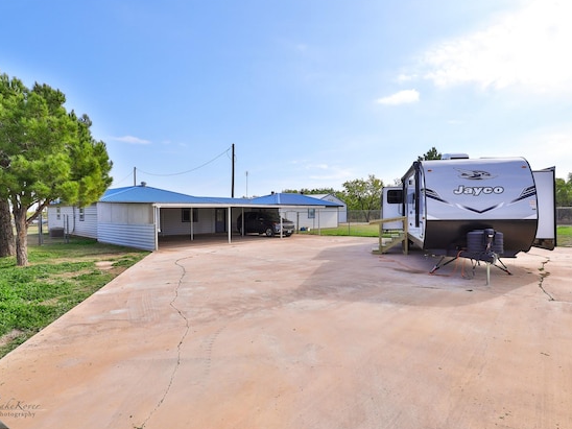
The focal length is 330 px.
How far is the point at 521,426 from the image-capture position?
94.8 inches

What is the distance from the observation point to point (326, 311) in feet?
17.2

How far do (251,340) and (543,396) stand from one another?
9.71 feet

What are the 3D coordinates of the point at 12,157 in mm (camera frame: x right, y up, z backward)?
(-7122, 1487, -8831)

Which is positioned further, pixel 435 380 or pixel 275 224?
pixel 275 224

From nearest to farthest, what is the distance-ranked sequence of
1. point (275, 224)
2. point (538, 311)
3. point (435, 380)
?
point (435, 380), point (538, 311), point (275, 224)

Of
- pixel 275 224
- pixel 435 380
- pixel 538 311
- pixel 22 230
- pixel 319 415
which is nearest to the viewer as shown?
pixel 319 415

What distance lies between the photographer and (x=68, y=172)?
951 centimetres

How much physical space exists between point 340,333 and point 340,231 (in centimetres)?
2090

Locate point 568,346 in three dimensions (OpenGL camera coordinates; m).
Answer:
(3.31, -1.54, -3.79)

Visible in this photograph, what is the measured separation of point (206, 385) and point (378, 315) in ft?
9.44

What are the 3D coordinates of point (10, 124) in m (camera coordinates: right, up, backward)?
(-6.95, 2.26, -8.59)

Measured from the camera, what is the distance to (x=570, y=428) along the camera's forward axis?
2380 millimetres

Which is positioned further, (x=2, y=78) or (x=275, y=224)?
(x=275, y=224)

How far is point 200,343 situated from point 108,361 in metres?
0.99

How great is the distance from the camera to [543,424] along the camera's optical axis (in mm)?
2428

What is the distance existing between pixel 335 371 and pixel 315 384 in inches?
12.8

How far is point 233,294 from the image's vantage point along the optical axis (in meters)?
6.37

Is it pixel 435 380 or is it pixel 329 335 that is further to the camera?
pixel 329 335

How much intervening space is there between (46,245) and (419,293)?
16.8 metres

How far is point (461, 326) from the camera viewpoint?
450cm

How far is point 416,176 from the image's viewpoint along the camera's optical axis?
9.11m

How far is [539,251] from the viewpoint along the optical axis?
12.2m
